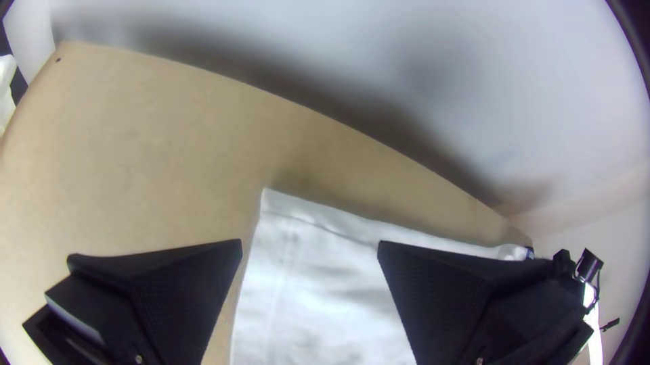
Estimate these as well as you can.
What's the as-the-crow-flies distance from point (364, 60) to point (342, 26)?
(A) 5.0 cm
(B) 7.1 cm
(B)
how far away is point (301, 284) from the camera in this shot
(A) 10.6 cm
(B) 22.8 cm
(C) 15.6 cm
(C)
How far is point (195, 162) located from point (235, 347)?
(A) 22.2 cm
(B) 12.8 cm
(B)
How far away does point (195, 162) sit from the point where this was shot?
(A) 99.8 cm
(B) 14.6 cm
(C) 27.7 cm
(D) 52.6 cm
(B)
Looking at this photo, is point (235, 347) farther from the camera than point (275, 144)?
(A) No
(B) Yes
(A)
